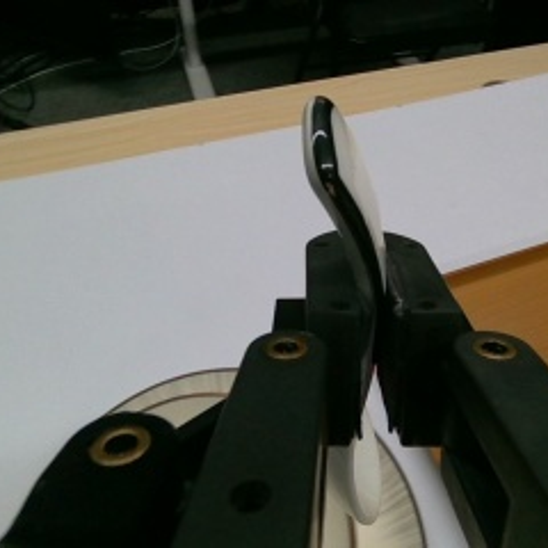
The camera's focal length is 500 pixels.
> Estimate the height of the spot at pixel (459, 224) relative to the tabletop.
0.0 centimeters
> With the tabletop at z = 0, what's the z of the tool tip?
18.8 centimeters
